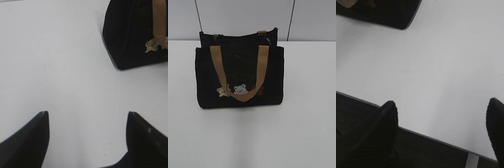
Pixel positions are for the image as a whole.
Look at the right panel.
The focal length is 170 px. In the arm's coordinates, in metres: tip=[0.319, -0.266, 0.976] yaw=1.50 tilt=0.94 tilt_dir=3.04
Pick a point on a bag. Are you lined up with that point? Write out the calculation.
Bag: pixel (388, 12)
Spot straight below the gripper: (436, 149)
Error right in the picture ≈ -0.113 m
Error up in the picture ≈ 0.288 m
Picture right, in the arm's axes = (cos(yaw), sin(yaw)) = (cos(1.50), sin(1.50)) = (0.071, 0.997)
Picture up, in the arm's axes = (-sin(yaw), cos(yaw)) = (-0.997, 0.071)
Move = error right × picture right + error up × picture up = -0.113 × (0.071, 0.997) + 0.288 × (-0.997, 0.071) = (-0.295, -0.092) m
Target = tip + move = (0.319, -0.266) + (-0.295, -0.092) = (0.024, -0.358) m
Length of the move = √((-0.295)² + (-0.092)²) = 0.309 m
Lined up (within 0.02 m)? 0.309 ≥ 0.02, so no
